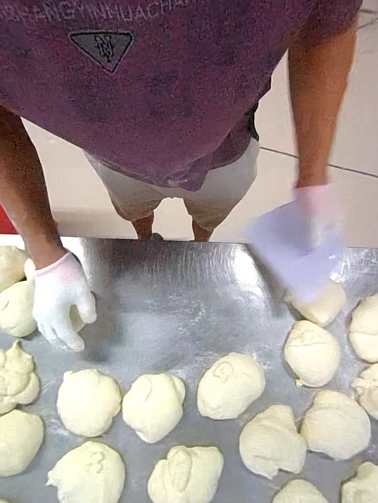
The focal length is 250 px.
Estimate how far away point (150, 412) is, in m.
0.431
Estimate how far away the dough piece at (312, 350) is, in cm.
49.0
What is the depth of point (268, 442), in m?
0.414
